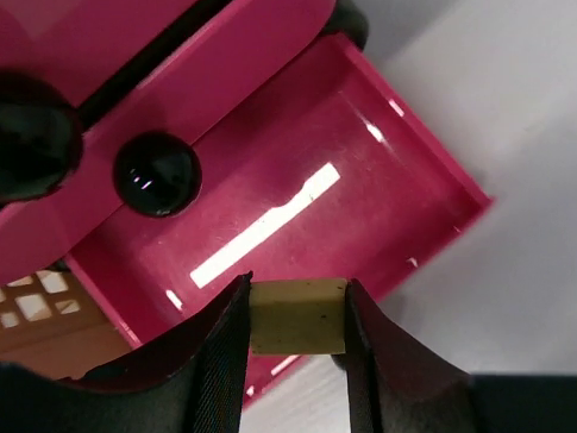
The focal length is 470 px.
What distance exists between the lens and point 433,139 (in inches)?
7.86

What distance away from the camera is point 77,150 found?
0.391ft

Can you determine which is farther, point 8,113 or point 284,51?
point 284,51

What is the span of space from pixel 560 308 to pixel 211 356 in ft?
0.621

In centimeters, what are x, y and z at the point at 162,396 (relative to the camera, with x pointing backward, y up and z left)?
(-6.6, -2.6, 1.8)

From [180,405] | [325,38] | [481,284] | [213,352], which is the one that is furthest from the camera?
[481,284]

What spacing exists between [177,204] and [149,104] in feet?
0.116

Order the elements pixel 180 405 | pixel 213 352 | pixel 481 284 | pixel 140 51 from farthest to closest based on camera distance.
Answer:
pixel 481 284
pixel 140 51
pixel 213 352
pixel 180 405

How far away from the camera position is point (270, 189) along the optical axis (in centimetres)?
24.6

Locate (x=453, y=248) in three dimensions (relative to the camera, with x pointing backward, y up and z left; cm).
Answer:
(-22.7, -1.6, -8.3)

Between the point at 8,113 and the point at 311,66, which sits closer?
the point at 8,113

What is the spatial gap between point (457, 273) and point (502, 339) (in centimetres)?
3.9

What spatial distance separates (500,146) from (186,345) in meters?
0.190

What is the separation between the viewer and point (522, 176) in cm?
21.9

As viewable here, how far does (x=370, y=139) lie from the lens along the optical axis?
23.4cm

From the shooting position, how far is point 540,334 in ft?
0.706

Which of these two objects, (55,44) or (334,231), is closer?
(55,44)

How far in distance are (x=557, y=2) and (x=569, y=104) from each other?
49 mm

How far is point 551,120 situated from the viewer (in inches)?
8.49

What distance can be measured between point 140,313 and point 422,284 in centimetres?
14.6

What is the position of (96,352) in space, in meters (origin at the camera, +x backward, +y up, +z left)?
(-0.251, -0.073, 0.102)

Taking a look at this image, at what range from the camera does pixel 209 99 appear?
171 millimetres

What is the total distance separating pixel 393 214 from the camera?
233mm
